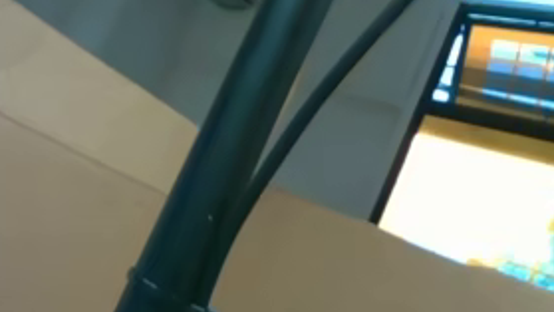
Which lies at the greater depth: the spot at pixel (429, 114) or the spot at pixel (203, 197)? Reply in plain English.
Ranking the spot at pixel (429, 114) and the spot at pixel (203, 197) by depth, the farther comes out as the spot at pixel (429, 114).
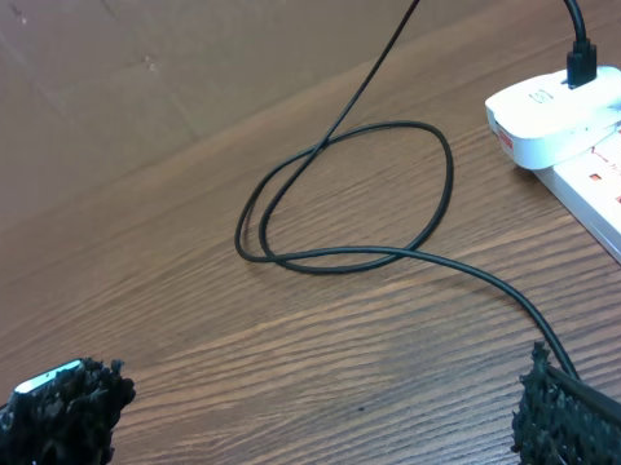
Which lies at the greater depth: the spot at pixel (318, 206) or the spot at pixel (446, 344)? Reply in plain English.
Ranking the spot at pixel (318, 206) and the spot at pixel (446, 344) by depth, the farther comes out as the spot at pixel (318, 206).
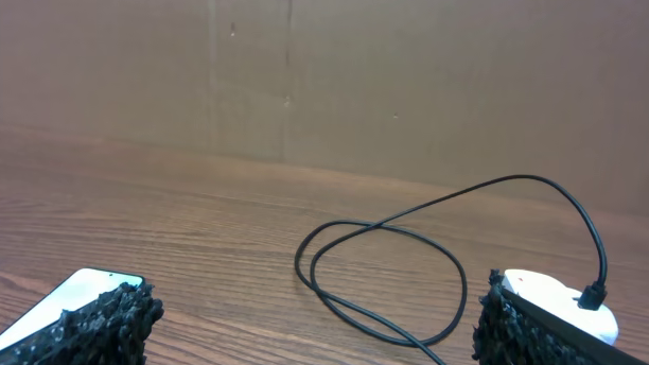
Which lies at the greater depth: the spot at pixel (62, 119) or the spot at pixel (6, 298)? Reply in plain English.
Ranking the spot at pixel (62, 119) and the spot at pixel (6, 298) by depth, the farther comes out as the spot at pixel (62, 119).
